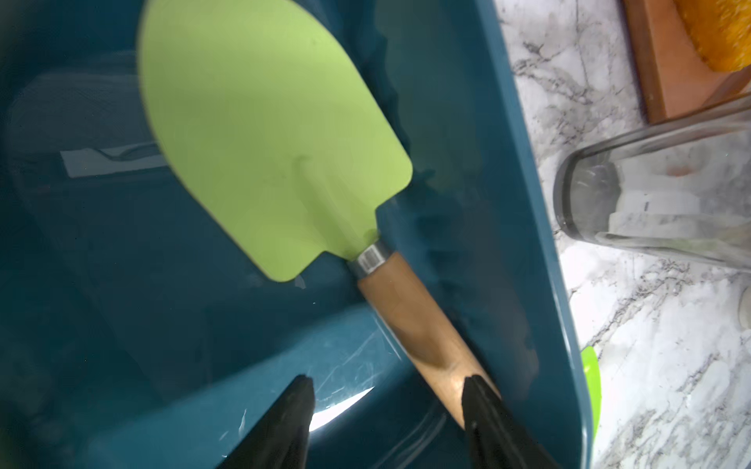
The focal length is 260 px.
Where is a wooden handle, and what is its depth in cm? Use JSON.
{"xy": [392, 289], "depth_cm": 10.6}
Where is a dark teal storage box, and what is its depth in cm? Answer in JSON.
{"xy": [155, 344], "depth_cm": 9.0}
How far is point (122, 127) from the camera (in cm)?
8.2
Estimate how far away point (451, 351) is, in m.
0.108
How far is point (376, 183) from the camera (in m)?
0.104
